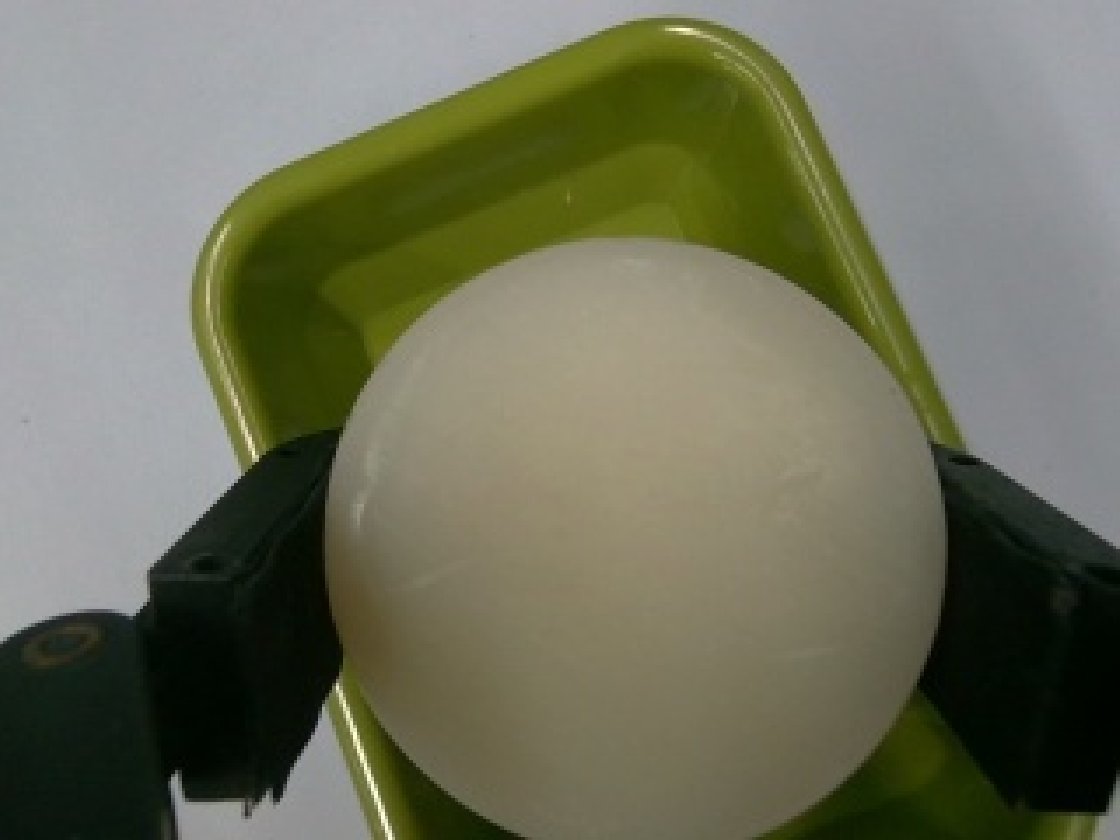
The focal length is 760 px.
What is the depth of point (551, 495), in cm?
7.3
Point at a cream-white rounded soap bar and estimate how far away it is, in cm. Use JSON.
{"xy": [638, 523], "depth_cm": 7.2}
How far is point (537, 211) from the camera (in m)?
0.123
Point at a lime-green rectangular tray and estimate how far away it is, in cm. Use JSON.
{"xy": [645, 134], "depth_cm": 11.7}
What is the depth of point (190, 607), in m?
0.065
